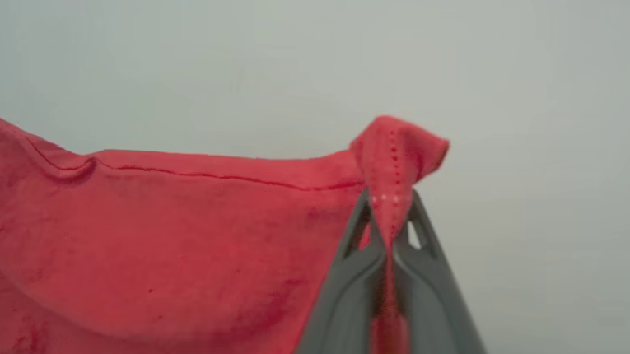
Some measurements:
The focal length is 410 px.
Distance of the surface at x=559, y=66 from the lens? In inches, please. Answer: 14.4
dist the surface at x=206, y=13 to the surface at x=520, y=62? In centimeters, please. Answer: 41.8
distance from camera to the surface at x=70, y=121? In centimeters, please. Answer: 82.9
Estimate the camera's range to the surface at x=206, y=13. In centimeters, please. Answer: 57.8
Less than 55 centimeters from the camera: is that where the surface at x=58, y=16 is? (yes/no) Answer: No
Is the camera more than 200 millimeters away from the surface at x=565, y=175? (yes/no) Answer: Yes
